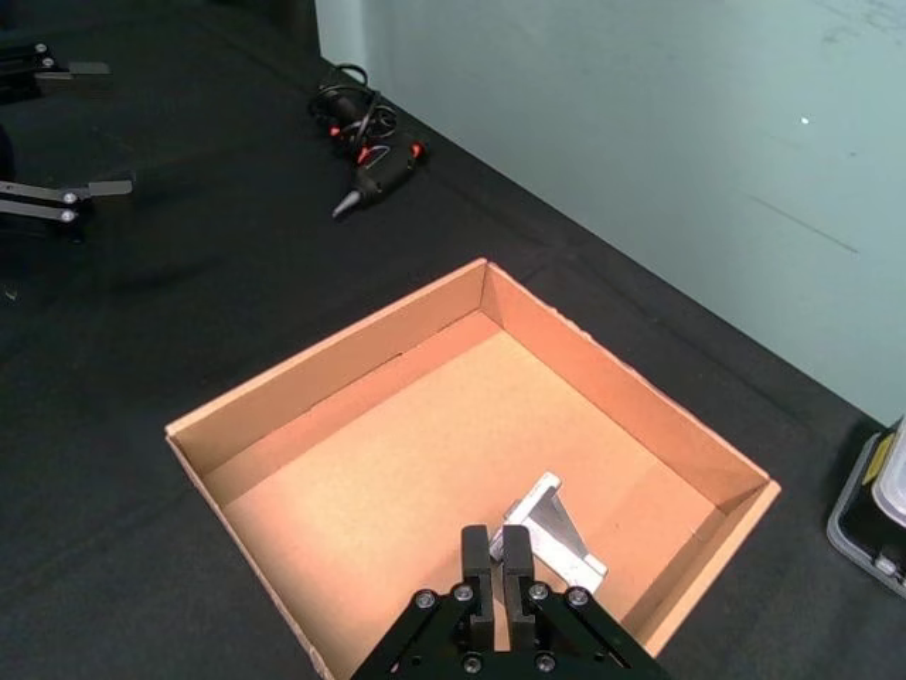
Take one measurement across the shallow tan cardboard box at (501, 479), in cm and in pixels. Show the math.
True size ≈ 20.6 cm
Edges: (289, 622), (647, 382)
Size in pixels = √((647 - 289)² + (622 - 382)²) = 431 px
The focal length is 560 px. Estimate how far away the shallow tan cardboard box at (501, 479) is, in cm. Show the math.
Depth = focal length · true size / size in pixels = 560 · 20.6 / 431 = 26.8 cm
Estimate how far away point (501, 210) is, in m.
0.450
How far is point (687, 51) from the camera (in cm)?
58.5
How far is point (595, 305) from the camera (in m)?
0.386
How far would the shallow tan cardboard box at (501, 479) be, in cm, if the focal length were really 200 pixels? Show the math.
Depth = focal length · true size / size in pixels = 200 · 20.6 / 431 = 9.6 cm
